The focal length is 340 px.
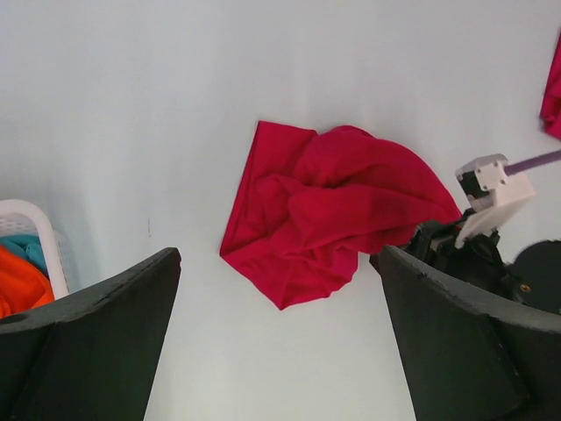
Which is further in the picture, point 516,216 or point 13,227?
point 516,216

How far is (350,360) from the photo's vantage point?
0.487 m

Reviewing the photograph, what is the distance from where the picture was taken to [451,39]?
516 millimetres

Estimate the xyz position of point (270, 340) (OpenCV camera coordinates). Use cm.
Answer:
(-1.8, 17.7, 47.4)

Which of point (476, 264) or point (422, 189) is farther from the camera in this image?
point (422, 189)

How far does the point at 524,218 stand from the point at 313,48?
1.353ft

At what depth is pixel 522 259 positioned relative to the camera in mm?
220

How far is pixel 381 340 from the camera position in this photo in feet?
1.617

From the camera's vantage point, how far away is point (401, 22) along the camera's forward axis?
1.664 feet

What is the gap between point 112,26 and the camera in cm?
45.8

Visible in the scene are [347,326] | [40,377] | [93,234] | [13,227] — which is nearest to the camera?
[40,377]

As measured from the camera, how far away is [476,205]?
0.908 ft

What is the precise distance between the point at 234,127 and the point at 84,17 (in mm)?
246

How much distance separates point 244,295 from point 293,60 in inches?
13.25

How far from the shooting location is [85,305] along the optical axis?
84 millimetres

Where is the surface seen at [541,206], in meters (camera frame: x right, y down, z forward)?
(0.401, -0.010, 0.528)

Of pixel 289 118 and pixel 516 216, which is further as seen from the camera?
pixel 516 216

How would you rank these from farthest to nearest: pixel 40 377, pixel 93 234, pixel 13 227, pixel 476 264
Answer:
pixel 93 234, pixel 13 227, pixel 476 264, pixel 40 377

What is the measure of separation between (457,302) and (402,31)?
1.743 feet

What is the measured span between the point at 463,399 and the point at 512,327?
0.030 m

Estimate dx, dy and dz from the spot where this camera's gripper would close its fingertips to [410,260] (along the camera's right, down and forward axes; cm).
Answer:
(4.8, -0.1, -2.6)

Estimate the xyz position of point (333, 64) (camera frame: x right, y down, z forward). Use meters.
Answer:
(0.072, -0.215, 0.493)

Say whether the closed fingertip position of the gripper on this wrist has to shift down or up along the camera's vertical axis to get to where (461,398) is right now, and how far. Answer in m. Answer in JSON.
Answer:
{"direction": "down", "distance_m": 0.028}

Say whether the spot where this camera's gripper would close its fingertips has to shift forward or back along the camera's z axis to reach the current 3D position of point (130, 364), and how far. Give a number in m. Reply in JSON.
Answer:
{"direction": "back", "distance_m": 0.049}

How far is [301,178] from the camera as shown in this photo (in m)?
0.454

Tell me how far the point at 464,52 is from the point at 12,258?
66.0 centimetres

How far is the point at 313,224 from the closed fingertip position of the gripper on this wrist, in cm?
28.1
